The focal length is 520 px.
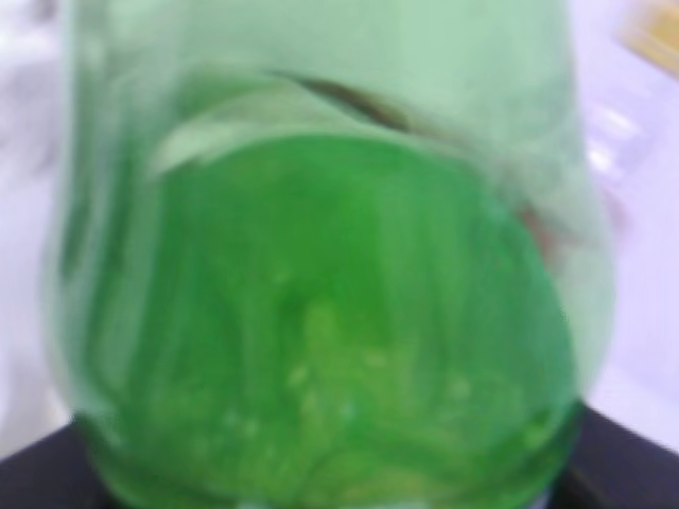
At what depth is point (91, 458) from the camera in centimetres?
6.6

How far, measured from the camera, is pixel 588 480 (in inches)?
2.29

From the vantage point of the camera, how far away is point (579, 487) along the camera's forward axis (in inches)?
2.23

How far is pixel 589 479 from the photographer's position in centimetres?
5.8

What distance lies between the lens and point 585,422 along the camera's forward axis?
7.2cm

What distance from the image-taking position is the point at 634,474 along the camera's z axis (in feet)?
0.195

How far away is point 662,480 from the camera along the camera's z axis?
57 millimetres

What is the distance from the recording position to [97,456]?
66 mm

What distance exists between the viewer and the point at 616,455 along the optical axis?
0.212 ft
